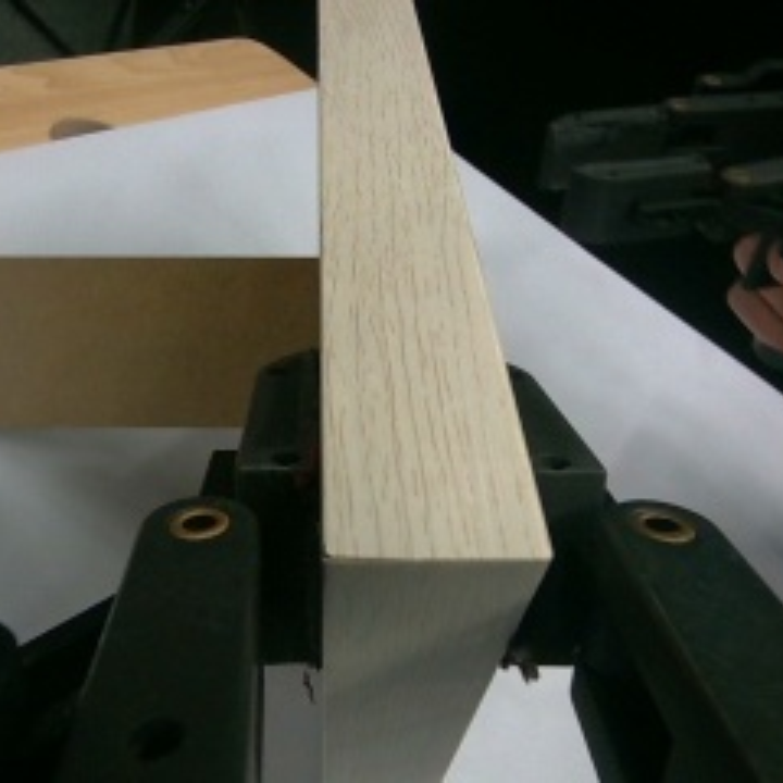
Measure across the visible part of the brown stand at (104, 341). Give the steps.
True span: about 5.7 cm
Endpoints: (103, 426), (105, 260)
Span in pixels = sqrt((105 - 103)^2 + (426 - 260)^2) = 166 px
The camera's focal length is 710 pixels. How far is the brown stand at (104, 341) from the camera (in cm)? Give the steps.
Distance = focal length * true span / span in pixels = 710 * 5.7 / 166 = 24.4 cm
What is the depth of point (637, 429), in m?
0.417
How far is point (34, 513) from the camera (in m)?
0.249
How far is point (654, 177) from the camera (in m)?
0.211
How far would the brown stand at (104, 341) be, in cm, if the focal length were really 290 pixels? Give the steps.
Distance = focal length * true span / span in pixels = 290 * 5.7 / 166 = 10.0 cm
